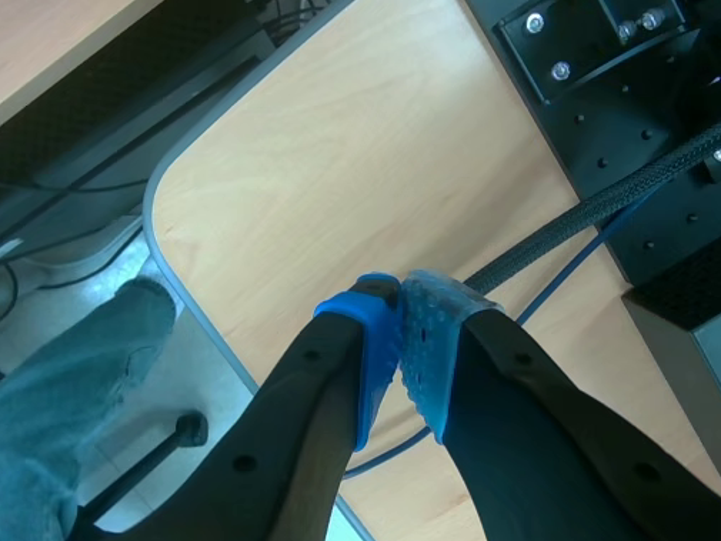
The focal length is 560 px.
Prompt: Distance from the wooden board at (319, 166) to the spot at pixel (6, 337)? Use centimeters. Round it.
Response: 98 centimeters.

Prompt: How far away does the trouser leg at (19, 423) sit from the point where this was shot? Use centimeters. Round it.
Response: 65 centimeters.

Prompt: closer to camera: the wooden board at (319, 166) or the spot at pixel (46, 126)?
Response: The wooden board at (319, 166).

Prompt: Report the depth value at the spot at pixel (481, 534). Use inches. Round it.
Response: 15 inches.

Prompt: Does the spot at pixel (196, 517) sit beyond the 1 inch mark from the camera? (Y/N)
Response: Y.

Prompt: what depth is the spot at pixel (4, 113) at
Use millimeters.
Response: 349 millimeters.

